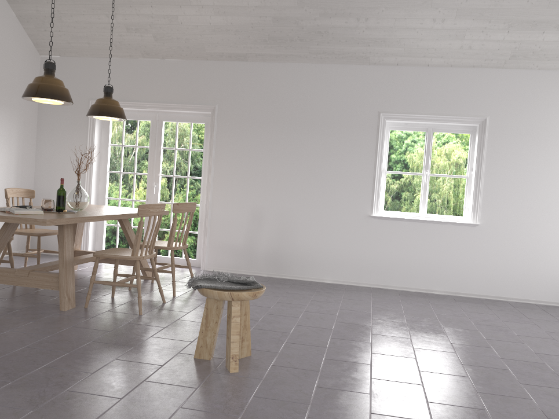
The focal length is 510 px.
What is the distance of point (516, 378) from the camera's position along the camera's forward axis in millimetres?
3254

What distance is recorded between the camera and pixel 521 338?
167 inches

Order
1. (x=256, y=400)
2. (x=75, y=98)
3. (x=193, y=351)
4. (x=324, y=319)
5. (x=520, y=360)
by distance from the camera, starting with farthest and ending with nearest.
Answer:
(x=75, y=98) > (x=324, y=319) > (x=520, y=360) > (x=193, y=351) > (x=256, y=400)

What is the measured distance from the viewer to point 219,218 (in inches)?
255

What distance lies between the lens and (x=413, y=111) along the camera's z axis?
601 centimetres

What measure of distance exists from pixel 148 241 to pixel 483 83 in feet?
13.6

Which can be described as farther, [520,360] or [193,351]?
[520,360]

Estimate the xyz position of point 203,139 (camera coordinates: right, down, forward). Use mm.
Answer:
(-989, -910, 6707)

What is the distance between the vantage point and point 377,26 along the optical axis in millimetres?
5627

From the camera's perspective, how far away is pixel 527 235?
19.1 feet

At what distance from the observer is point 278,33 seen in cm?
593

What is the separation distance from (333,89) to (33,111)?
395 centimetres

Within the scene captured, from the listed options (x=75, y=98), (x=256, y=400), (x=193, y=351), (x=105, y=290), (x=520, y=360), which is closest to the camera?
(x=256, y=400)

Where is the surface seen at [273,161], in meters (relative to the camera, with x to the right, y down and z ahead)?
(-0.07, -0.59, 6.33)

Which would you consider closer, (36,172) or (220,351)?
(220,351)

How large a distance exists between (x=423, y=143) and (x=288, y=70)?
186 centimetres

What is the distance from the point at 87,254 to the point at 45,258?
4.01 ft

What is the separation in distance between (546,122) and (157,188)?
15.7 ft

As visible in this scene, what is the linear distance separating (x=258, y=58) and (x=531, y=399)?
15.6ft

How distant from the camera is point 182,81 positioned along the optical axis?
6.51m

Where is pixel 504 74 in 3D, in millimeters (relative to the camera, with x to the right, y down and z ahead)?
(2554, -1531, 5826)

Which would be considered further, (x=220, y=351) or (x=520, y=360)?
(x=520, y=360)

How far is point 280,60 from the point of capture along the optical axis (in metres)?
6.25
